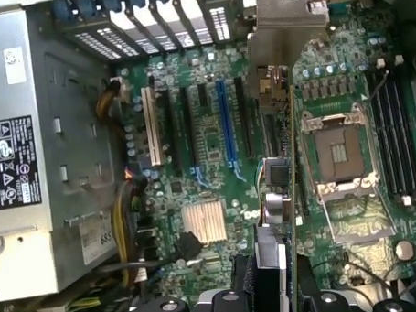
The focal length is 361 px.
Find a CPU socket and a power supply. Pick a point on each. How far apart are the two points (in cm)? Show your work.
CPU socket: pixel (339, 151), depth ≈ 39.3 cm
Power supply: pixel (5, 174), depth ≈ 25.7 cm
Offset in the image plane ≈ 27.7 cm
Depth offset = 39.3 - 25.7 = 13.6 cm
Straight-line distance = sqrt(offset in the image plane^2 + depth offset^2) = sqrt(27.7^2 + 13.6^2) = 30.9 cm
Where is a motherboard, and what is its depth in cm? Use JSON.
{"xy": [216, 183], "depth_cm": 39.8}
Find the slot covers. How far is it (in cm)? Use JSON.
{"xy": [161, 14], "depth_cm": 31.3}
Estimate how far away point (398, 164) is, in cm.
38.7
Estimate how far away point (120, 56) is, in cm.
39.3
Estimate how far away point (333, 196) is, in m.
0.382
